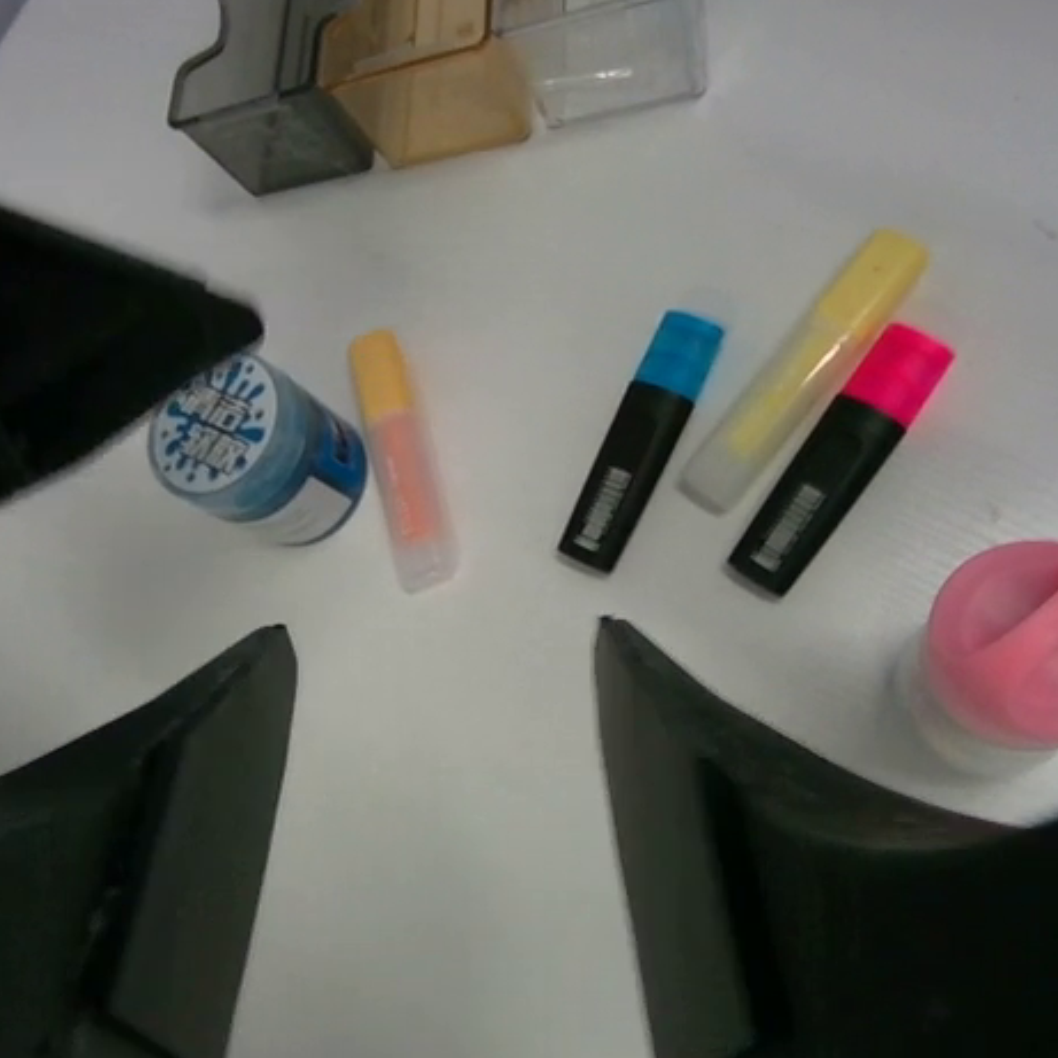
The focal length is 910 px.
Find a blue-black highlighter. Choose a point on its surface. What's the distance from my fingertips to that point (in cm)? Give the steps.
Where the fingertips would meet: at (443, 643), depth ≈ 14.9 cm
Blue-black highlighter: at (646, 428), depth ≈ 34.3 cm
Ahead = object depth − fingertip depth = 34.3 − 14.9 = 19.4 cm
Right of the fingertips ≈ 7.0 cm
Down from the fingertips ≈ -5.6 cm
Total distance = √(ahead² + right² + down²) = √(19.4² + 7.0² + (-5.6)²) = 21.4 cm
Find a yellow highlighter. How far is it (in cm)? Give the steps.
Pixel: (866, 294)
Edges: (699, 501), (911, 238)
Size in the image = √((911 − 699)² + (501 − 238)²) = 338 px
Physical size ≈ 12.0 cm
Distance from the camera = focal length × physical size ÷ size in the image = 910 × 12.0 ÷ 338 = 32.3 cm
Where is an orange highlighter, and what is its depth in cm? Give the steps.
Pixel: (421, 540)
Edges: (374, 331), (432, 584)
Size in the image = √((432 − 374)² + (584 − 331)²) = 260 px
Physical size ≈ 11.6 cm
Distance from the camera = focal length × physical size ÷ size in the image = 910 × 11.6 ÷ 260 = 40.6 cm
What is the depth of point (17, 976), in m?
0.06
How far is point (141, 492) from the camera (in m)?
0.45
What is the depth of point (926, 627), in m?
0.20
